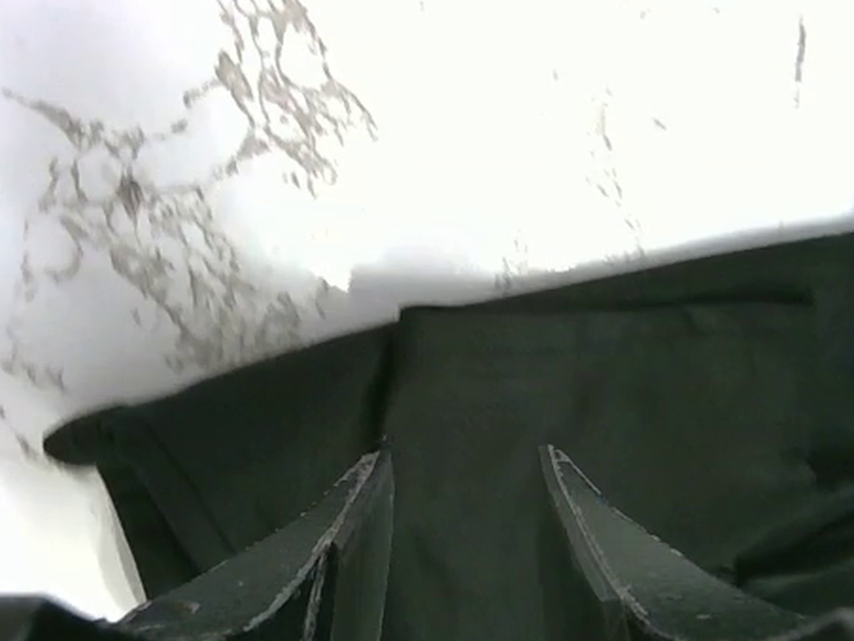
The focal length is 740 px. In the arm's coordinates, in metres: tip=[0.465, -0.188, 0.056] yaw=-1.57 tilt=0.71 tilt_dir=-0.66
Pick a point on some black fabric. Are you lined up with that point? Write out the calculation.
Black fabric: at (790, 407)
Going straight down, the gripper lands at: (398, 413)
Gap right in the picture ≈ 0.142 m
Gap up in the picture ≈ -0.026 m
Picture right, in the arm's axes = (cos(yaw), sin(yaw)) = (cos(-1.57), sin(-1.57)) = (0.001, -1.000)
Picture up, in the arm's axes = (-sin(yaw), cos(yaw)) = (1.000, 0.001)
Move = gap right × picture right + gap up × picture up = 0.142 × (0.001, -1.000) + (-0.026) × (1.000, 0.001) = (-0.026, -0.142) m
Goal = tip + move = (0.465, -0.188) + (-0.026, -0.142) = (0.439, -0.330) m
Length of the move = √((-0.026)² + (-0.142)²) = 0.144 m
Lined up (within 0.02 m)? 0.144 ≥ 0.02, so no
